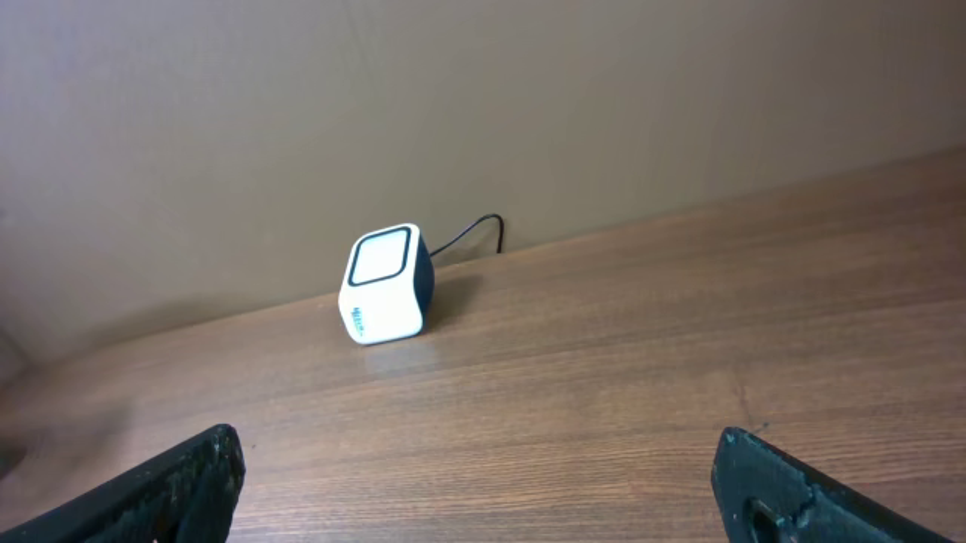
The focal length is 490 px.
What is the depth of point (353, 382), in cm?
48.2
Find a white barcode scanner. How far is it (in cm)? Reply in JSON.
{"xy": [390, 278], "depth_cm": 52.1}
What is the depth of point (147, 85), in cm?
61.9
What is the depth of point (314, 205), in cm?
66.5
